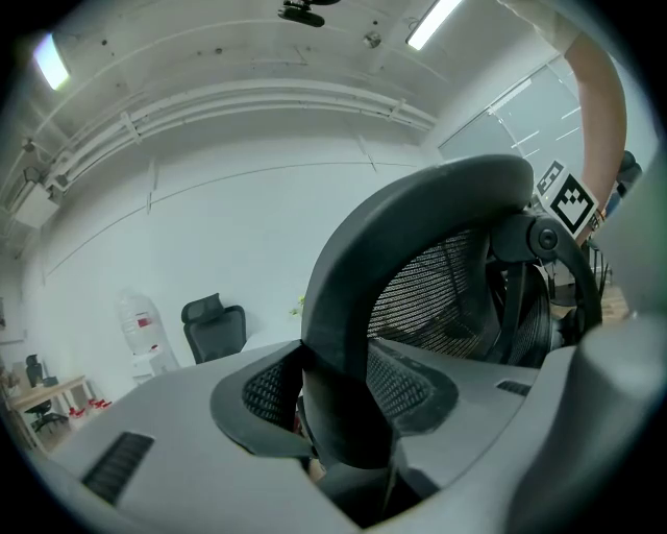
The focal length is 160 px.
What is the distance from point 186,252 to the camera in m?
1.082

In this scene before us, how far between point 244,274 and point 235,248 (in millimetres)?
244

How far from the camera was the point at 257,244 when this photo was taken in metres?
1.300

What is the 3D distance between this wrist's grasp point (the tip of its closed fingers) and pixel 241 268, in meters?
1.357

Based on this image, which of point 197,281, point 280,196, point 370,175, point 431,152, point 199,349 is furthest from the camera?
point 431,152

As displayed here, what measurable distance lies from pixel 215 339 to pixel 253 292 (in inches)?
18.87

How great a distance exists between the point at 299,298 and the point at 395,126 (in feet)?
11.921

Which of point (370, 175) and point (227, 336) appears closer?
point (227, 336)

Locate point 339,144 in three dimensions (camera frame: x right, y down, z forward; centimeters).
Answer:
(7.3, -163.1, 186.1)

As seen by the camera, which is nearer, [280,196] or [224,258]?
[224,258]

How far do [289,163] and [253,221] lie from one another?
810 millimetres

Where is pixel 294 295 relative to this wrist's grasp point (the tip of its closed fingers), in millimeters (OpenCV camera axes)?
(-344, 214, 1206)

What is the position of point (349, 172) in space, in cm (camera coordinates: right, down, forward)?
(19.4, -112.9, 179.2)

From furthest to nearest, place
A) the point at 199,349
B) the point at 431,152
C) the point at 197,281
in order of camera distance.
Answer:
the point at 431,152, the point at 197,281, the point at 199,349

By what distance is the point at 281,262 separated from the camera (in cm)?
133.7

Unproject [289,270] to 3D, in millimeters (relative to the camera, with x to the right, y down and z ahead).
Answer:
(-386, 55, 1343)

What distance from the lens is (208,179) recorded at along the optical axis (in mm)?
1247

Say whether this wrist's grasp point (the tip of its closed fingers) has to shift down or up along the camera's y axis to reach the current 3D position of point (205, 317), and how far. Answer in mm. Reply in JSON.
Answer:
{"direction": "down", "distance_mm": 343}

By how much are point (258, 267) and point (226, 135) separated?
1745 mm

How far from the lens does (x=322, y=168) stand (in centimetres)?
167.9

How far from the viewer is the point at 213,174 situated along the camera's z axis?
1.270 meters

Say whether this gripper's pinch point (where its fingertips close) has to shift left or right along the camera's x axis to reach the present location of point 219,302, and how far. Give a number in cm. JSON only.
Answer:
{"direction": "left", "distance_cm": 81.9}

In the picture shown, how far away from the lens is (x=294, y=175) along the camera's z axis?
5.072 ft

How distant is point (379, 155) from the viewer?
2.064 meters

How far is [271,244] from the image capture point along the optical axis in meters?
1.337

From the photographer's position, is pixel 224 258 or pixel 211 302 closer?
pixel 211 302

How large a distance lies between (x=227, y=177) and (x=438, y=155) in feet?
10.965
